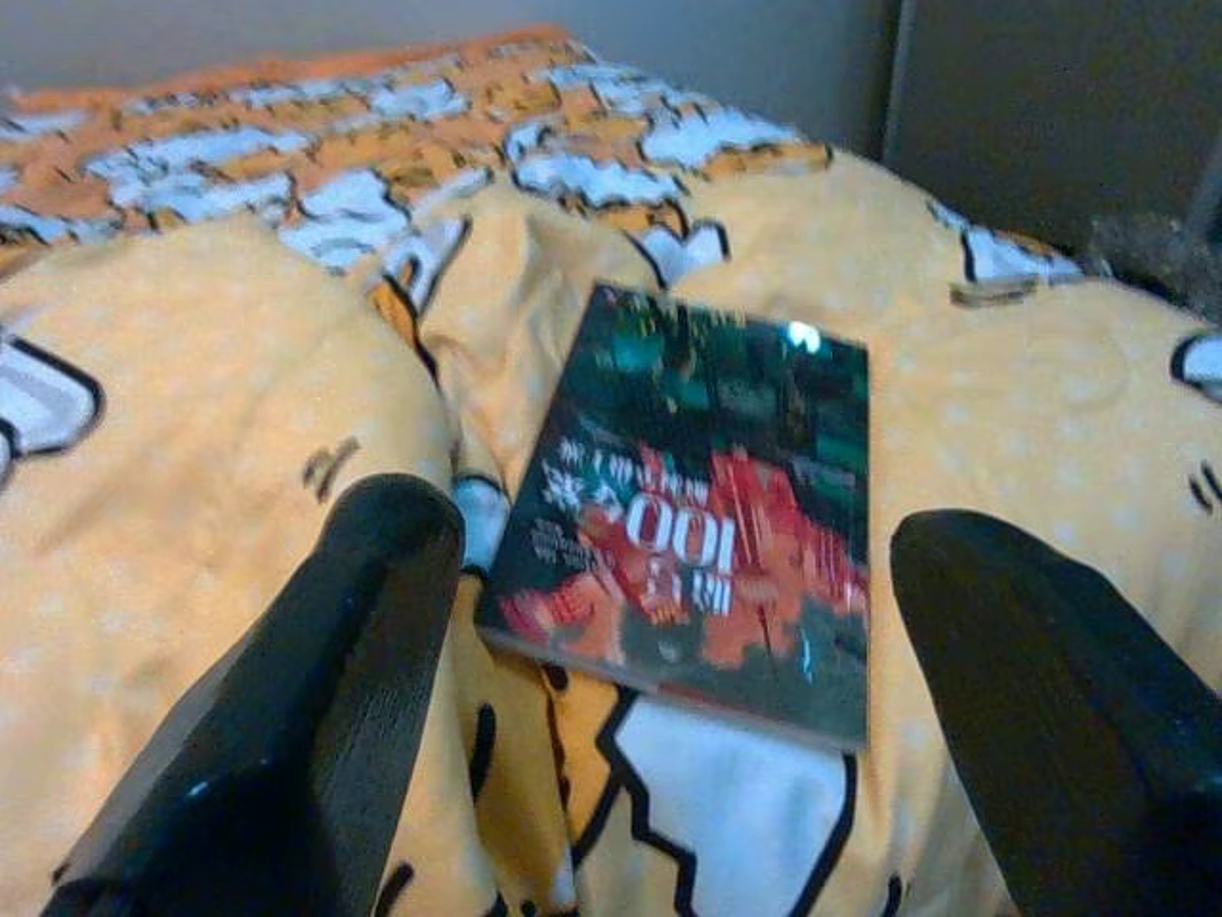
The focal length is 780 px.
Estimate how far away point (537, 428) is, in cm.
33.2
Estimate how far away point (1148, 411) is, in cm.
35.3
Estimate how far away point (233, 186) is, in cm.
72.4
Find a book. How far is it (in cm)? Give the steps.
Pixel: (707, 507)
Opposite edges: (535, 452), (867, 549)
Apparent size = √((867 - 535)² + (549 - 452)²) = 346 px
Actual size ≈ 13.8 cm
Depth = focal length · actual size / apparent size = 780 · 13.8 / 346 = 31.1 cm
